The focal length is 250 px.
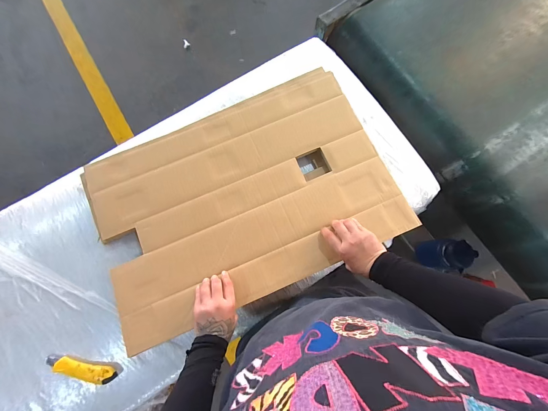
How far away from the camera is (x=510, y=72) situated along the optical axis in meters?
0.78

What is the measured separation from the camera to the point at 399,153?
0.68 metres

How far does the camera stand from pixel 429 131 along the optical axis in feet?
2.49

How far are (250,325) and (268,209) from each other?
289 mm

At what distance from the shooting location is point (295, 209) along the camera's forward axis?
1.909 feet

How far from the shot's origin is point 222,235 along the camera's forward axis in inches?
22.62

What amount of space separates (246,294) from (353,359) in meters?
0.34

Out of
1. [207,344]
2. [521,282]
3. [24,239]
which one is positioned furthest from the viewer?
[521,282]

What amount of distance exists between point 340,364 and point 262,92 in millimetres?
640

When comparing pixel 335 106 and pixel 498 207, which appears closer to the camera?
pixel 335 106

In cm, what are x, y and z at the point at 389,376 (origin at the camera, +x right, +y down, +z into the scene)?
(8.5, 12.6, 18.3)

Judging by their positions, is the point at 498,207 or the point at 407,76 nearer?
the point at 498,207

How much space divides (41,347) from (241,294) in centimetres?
48.4

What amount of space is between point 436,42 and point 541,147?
44.6cm

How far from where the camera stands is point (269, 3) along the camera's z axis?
1561 mm

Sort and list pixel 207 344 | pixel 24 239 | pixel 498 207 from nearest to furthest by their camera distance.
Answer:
pixel 207 344 < pixel 24 239 < pixel 498 207

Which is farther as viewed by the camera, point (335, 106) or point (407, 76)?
point (407, 76)

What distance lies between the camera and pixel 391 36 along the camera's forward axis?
81.3 cm

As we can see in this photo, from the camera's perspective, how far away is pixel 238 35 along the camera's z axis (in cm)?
157.7

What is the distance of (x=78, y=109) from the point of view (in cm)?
144.6

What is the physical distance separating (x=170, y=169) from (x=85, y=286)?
0.34m

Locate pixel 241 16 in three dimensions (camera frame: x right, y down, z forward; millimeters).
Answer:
(-208, -1194, 1566)

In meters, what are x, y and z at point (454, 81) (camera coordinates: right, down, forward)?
(0.562, -0.387, 0.774)
